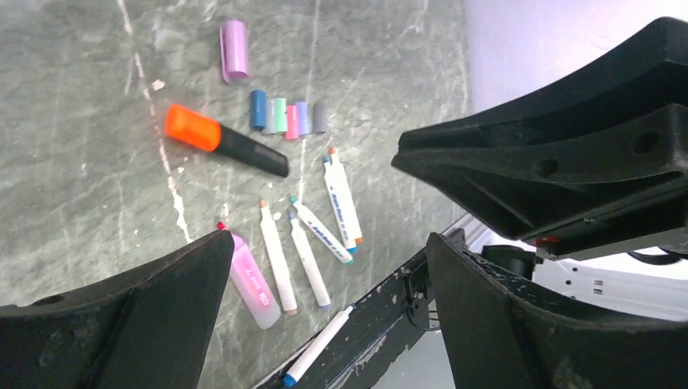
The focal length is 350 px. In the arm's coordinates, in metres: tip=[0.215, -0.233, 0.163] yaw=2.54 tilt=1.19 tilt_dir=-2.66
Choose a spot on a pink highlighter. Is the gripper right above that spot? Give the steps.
Pink highlighter: at (244, 271)
Where the gripper would land: (170, 229)
Gap right in the picture ≈ 0.054 m
Gap up in the picture ≈ -0.034 m
Picture right, in the arm's axes = (cos(yaw), sin(yaw)) = (cos(2.54), sin(2.54)) = (-0.824, 0.566)
Picture up, in the arm's axes = (-sin(yaw), cos(yaw)) = (-0.566, -0.824)
Move = gap right × picture right + gap up × picture up = 0.054 × (-0.824, 0.566) + (-0.034) × (-0.566, -0.824) = (-0.025, 0.059) m
New position = tip + move = (0.215, -0.233) + (-0.025, 0.059) = (0.190, -0.174) m
Length of the move = √((-0.025)² + 0.059²) = 0.064 m
Lined up (within 0.02 m)? 0.064 ≥ 0.02, so no
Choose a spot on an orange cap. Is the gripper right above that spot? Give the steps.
Orange cap: at (192, 129)
Where the gripper would land: (170, 229)
Gap right in the picture ≈ 0.001 m
Gap up in the picture ≈ 0.069 m
Picture right, in the arm's axes = (cos(yaw), sin(yaw)) = (cos(2.54), sin(2.54)) = (-0.824, 0.566)
Picture up, in the arm's axes = (-sin(yaw), cos(yaw)) = (-0.566, -0.824)
Move = gap right × picture right + gap up × picture up = 0.001 × (-0.824, 0.566) + 0.069 × (-0.566, -0.824) = (-0.040, -0.056) m
New position = tip + move = (0.215, -0.233) + (-0.040, -0.056) = (0.175, -0.289) m
Length of the move = √((-0.040)² + (-0.056)²) = 0.069 m
Lined up (within 0.02 m)? 0.069 ≥ 0.02, so no
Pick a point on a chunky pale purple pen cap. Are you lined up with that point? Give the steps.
Chunky pale purple pen cap: at (233, 30)
Where the gripper would land: (170, 229)
Gap right in the picture ≈ 0.028 m
Gap up in the picture ≈ 0.152 m
Picture right, in the arm's axes = (cos(yaw), sin(yaw)) = (cos(2.54), sin(2.54)) = (-0.824, 0.566)
Picture up, in the arm's axes = (-sin(yaw), cos(yaw)) = (-0.566, -0.824)
Move = gap right × picture right + gap up × picture up = 0.028 × (-0.824, 0.566) + 0.152 × (-0.566, -0.824) = (-0.109, -0.109) m
New position = tip + move = (0.215, -0.233) + (-0.109, -0.109) = (0.106, -0.342) m
Length of the move = √((-0.109)² + (-0.109)²) = 0.154 m
Lined up (within 0.02 m)? 0.154 ≥ 0.02, so no
